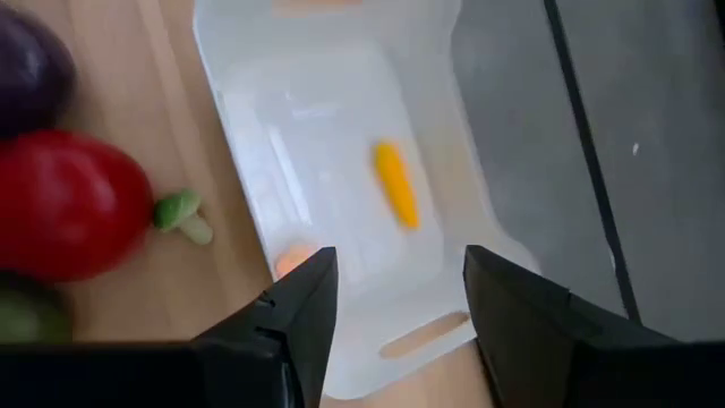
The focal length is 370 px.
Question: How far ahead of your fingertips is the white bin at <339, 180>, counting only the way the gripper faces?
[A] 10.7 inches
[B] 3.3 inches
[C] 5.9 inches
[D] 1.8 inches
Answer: C

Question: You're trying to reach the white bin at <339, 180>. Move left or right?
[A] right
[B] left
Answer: B

